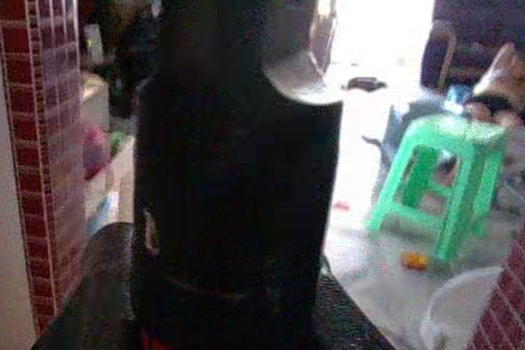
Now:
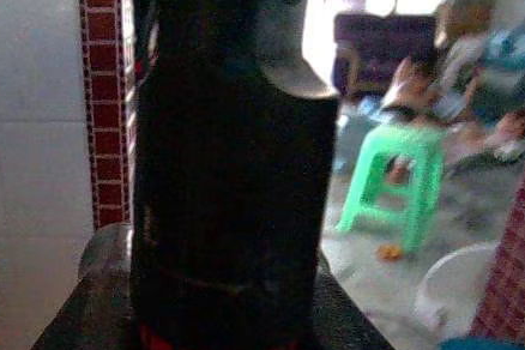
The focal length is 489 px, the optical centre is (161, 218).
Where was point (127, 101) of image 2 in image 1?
[45, 57]
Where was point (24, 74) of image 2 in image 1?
out of view
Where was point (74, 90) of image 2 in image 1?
out of view
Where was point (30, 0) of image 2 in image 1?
out of view
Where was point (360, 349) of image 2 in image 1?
on the gripper
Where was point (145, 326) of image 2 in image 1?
on the gripper
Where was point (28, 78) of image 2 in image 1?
out of view
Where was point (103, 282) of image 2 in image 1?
on the gripper
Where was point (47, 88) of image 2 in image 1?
out of view
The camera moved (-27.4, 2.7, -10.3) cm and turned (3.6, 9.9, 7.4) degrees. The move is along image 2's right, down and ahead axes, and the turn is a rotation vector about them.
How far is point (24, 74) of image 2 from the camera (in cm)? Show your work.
In image 1: out of view, so can't triangulate
Estimated depth ≈ 78.6 cm
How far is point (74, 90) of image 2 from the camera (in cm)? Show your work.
In image 1: out of view, so can't triangulate
Estimated depth ≈ 78.9 cm
